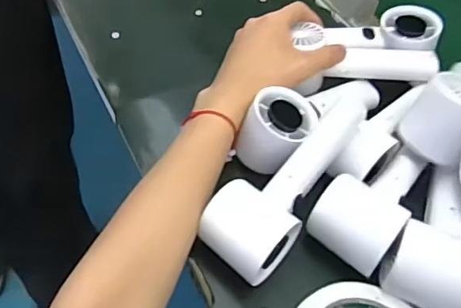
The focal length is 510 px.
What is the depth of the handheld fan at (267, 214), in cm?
41.6
